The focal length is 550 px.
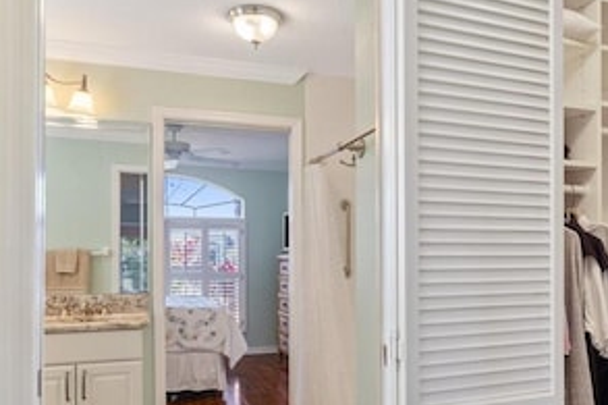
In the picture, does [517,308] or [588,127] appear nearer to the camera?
[517,308]

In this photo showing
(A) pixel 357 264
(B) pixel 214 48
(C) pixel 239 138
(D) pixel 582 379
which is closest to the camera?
(D) pixel 582 379

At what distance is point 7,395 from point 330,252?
247 centimetres

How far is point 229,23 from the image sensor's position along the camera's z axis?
3.15m

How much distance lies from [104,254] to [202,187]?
3.32 m

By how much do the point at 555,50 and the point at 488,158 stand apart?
34cm

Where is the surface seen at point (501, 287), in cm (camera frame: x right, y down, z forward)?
(47, 20, 124)

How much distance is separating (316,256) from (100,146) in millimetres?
1475

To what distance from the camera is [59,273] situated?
345 centimetres

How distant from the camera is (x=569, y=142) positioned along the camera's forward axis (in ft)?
6.79

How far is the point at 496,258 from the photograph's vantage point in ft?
4.09

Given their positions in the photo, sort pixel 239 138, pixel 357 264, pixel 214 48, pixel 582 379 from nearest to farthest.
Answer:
pixel 582 379 → pixel 357 264 → pixel 214 48 → pixel 239 138

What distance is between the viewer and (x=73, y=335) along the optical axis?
2.95 m

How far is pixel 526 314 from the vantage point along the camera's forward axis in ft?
4.15

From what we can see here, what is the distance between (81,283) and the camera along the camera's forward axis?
11.4 ft

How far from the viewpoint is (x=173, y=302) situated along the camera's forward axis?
585cm

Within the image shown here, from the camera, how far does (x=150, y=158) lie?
360 centimetres

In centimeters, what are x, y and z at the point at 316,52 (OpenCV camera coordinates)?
(10, -88, 349)

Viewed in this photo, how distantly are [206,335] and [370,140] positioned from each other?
3.07m

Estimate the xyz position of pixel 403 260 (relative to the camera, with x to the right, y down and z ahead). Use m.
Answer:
(0.22, 0.13, 1.14)

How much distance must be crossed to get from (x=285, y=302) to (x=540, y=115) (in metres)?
5.38

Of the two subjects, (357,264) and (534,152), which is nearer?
(534,152)

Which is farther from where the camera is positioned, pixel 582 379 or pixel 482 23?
pixel 582 379
